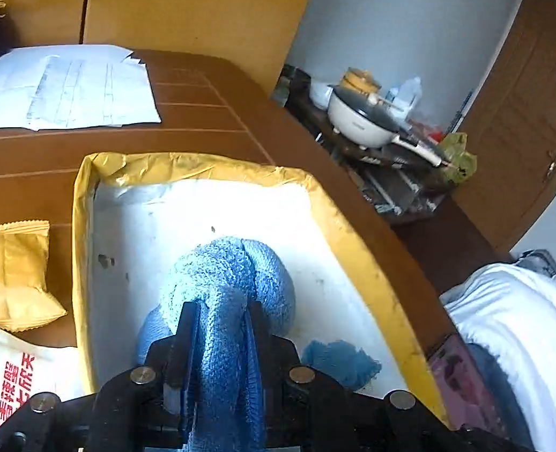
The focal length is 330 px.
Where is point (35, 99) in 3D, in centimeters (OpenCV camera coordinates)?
(-26.0, -14.3, 27.3)

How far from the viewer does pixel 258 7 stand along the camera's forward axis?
545mm

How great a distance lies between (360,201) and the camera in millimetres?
374

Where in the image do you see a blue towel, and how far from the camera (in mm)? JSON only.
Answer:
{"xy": [232, 282], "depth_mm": 131}

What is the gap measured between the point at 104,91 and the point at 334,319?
353 mm

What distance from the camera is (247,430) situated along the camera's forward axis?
3.41 inches

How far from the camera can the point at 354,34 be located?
1.314 m

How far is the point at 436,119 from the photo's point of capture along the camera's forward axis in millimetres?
2069

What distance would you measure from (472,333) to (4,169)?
93.1cm

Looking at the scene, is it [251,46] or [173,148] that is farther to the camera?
[251,46]

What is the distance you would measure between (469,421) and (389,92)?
1.734 metres

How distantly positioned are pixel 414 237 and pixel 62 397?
1.930 metres

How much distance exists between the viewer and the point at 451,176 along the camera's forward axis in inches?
63.88

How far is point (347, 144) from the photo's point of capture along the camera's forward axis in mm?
1105

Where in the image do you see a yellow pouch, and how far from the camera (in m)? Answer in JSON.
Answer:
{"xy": [7, 274], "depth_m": 0.126}

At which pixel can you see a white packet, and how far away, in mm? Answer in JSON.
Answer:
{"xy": [7, 384], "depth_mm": 98}

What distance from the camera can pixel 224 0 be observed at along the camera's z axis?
502mm

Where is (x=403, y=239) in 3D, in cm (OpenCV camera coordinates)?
(70.0, 7.4, 174.7)

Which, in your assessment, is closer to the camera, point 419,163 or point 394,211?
point 419,163

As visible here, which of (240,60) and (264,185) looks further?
(240,60)
